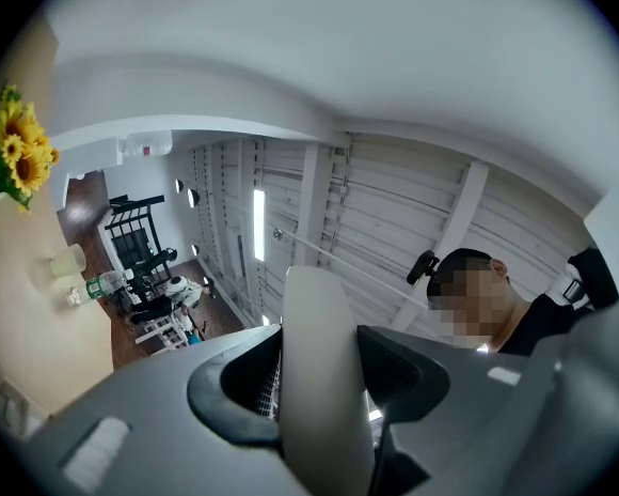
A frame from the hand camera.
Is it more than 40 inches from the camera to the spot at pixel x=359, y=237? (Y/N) Y
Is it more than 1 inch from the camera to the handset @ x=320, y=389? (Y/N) Y
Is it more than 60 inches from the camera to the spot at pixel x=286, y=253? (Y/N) Y
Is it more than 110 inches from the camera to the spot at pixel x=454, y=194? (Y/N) N
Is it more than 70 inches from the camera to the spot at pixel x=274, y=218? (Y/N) Y
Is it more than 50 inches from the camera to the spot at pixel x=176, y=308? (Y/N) Y
